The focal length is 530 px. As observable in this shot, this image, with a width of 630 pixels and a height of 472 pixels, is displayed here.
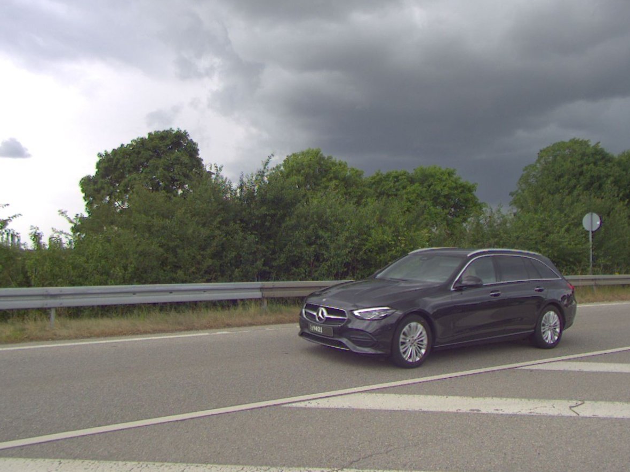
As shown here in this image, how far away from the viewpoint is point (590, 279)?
57.5 ft

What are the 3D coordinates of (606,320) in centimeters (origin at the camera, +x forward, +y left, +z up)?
(1099, -579, -164)

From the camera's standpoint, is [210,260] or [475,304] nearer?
[475,304]

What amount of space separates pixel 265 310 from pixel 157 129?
86.5 feet

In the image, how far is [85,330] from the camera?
26.3ft

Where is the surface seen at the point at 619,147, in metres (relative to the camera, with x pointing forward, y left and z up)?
(54.75, -30.00, 8.40)

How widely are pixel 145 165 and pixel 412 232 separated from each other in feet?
66.4

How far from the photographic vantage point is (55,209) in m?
12.3

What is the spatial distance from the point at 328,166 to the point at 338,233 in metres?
25.8

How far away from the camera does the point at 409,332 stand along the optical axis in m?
7.29

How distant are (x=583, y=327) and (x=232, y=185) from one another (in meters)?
7.41

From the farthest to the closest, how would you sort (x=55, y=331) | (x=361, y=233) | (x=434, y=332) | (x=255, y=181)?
(x=361, y=233) > (x=255, y=181) > (x=55, y=331) > (x=434, y=332)

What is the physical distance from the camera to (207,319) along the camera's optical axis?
30.1 ft

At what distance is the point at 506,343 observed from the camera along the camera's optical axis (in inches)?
320

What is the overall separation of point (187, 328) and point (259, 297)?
2.22 m

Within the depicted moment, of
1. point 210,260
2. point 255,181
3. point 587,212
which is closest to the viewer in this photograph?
point 210,260

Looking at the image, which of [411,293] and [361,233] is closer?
[411,293]

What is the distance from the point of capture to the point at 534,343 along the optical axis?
827 centimetres

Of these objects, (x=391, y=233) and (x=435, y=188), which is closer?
(x=391, y=233)

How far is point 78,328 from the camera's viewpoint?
26.2 feet

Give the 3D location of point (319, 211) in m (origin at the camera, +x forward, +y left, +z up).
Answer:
(14.39, -0.09, 0.63)

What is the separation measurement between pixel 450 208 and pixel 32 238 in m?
40.2

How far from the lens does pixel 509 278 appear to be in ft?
25.2
